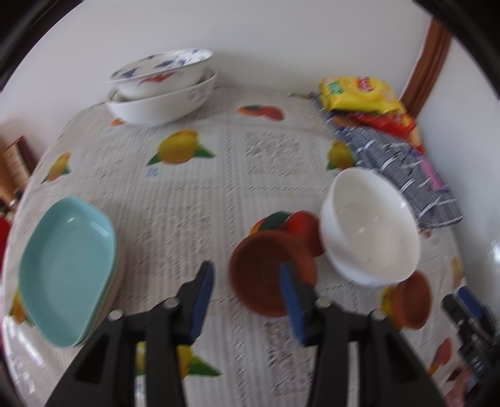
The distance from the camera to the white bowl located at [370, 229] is twenty centimetres.
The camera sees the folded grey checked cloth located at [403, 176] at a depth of nineteen centimetres.
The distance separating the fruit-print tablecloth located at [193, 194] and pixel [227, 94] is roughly twenty-seven centimetres.
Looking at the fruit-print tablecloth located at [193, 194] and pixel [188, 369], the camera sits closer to pixel [188, 369].
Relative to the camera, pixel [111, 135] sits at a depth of twenty-five centimetres.
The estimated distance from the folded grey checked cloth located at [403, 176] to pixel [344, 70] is thirty-five centimetres.
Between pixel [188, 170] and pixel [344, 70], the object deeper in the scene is pixel [344, 70].
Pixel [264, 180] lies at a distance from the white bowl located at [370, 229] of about fourteen centimetres.
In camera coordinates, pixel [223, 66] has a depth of thirty-two centimetres.
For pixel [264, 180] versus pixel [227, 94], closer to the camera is pixel [264, 180].
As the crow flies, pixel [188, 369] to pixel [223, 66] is fifty-one centimetres.
